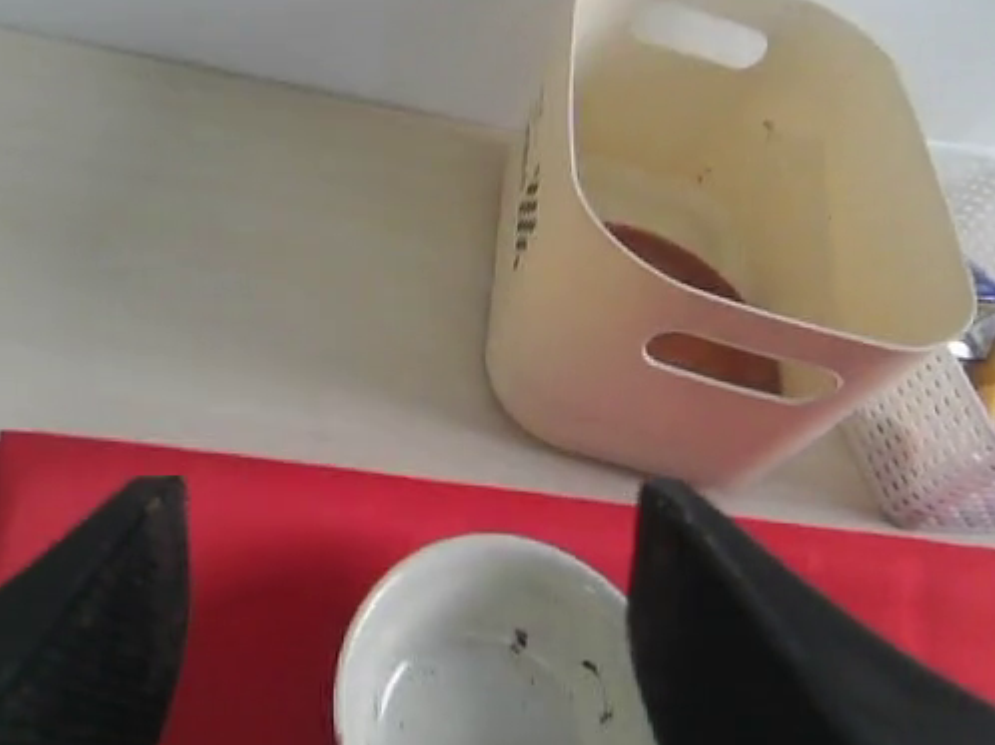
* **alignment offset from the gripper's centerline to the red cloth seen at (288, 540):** left: 5.0 centimetres; down: 15.8 centimetres
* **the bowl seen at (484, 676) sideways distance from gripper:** right: 2.7 centimetres
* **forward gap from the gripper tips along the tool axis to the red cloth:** 22.8 centimetres
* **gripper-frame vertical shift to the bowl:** down: 20.8 centimetres
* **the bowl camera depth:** 38.8 centimetres
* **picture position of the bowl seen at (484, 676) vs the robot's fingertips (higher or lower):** lower
